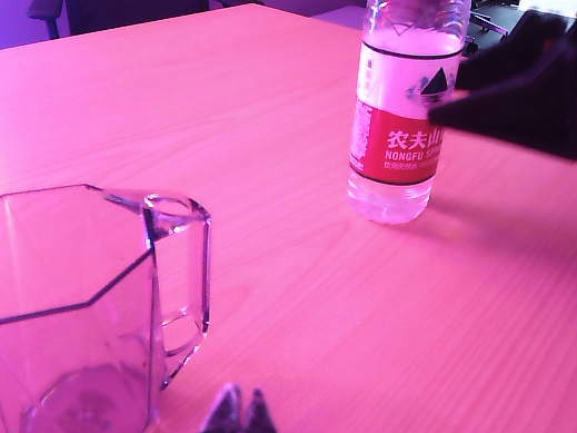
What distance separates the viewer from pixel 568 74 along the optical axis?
27.5cm

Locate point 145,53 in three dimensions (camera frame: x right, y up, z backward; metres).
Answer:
(-0.196, 0.223, -0.691)

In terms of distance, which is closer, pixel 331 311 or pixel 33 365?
pixel 33 365

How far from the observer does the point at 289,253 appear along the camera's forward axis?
348mm

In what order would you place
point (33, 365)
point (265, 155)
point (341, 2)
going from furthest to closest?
1. point (341, 2)
2. point (265, 155)
3. point (33, 365)

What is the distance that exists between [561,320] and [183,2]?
166.3 centimetres

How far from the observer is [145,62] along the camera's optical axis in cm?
66.5

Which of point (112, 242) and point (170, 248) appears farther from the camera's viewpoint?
point (170, 248)

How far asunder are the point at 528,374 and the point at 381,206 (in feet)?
0.47

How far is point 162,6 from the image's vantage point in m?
1.67

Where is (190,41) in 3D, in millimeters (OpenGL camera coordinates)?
(-146, 260, -750)

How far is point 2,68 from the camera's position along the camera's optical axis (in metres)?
0.62

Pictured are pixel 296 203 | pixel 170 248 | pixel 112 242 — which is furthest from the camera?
pixel 296 203

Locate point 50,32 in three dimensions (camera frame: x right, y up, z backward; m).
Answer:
(-0.699, 0.540, -1.487)

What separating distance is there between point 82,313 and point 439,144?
26.1 cm

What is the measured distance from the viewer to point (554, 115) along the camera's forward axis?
11.31 inches

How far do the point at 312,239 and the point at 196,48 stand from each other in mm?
470

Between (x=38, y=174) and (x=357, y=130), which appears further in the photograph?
(x=38, y=174)

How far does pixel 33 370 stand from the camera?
0.17m

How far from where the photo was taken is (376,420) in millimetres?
247

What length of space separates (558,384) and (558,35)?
212 millimetres

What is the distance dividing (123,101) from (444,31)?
38.1cm

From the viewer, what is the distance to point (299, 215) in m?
0.39
